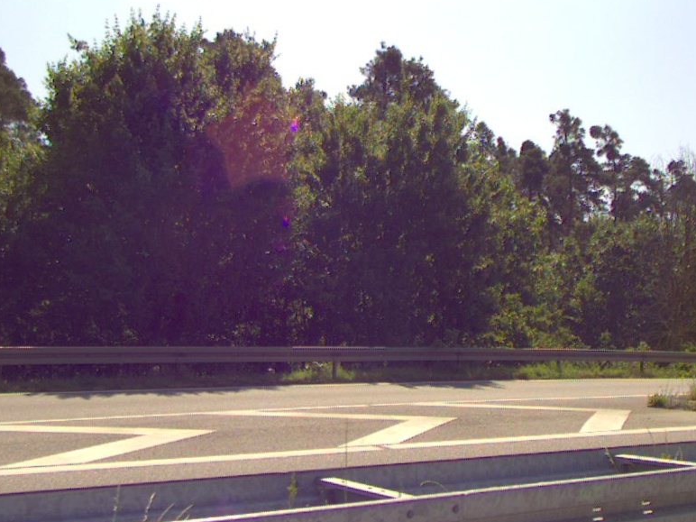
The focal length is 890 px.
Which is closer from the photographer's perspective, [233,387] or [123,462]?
[123,462]

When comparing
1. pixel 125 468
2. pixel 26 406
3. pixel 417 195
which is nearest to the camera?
pixel 125 468

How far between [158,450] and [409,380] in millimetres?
10383

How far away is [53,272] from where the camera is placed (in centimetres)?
2135

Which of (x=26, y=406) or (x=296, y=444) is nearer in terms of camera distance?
(x=296, y=444)

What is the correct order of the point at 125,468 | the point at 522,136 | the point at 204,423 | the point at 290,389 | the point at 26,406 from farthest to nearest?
the point at 522,136 → the point at 290,389 → the point at 26,406 → the point at 204,423 → the point at 125,468

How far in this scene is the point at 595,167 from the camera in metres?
66.8

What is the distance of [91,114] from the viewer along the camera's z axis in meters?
20.8

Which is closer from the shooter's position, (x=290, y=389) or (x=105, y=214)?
(x=290, y=389)

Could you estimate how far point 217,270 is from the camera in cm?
2246

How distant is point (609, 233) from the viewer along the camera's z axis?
55.8 metres

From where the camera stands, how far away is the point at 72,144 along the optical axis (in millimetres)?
20078

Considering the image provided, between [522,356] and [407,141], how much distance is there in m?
8.14

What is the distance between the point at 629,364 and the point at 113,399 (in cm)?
1860

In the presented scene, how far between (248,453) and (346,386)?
808cm

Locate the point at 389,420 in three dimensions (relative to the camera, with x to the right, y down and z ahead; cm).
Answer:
(52, 201, 1160)

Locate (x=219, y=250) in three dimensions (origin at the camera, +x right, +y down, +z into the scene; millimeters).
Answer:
(-3516, -268, 23920)

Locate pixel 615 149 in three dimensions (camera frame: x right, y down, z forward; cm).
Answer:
(2262, -910, 7888)

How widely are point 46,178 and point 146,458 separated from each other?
42.3 ft

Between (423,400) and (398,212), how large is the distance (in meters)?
11.2

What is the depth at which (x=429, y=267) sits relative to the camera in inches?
1080

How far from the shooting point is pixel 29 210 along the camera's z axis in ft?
67.1

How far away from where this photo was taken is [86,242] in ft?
65.2
